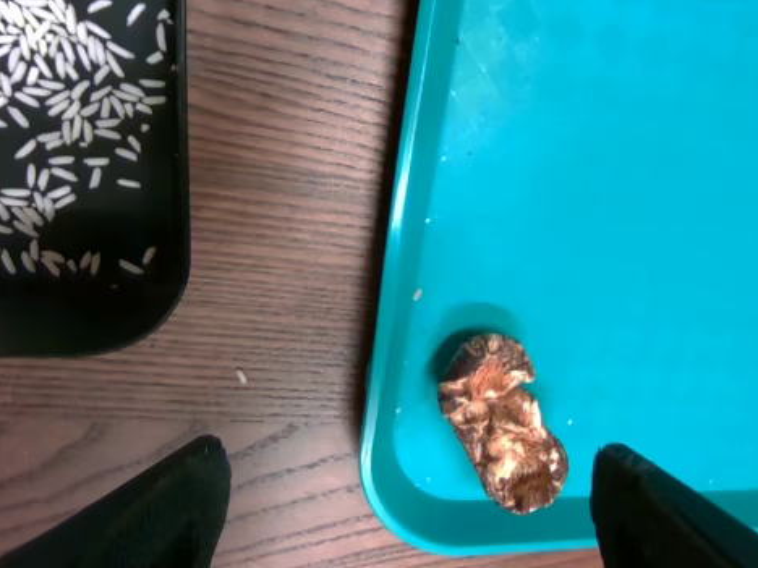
Expressed in the hand's own frame, the displacement to the teal tray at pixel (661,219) is 99 mm right, 3 mm up and 126 mm forward.
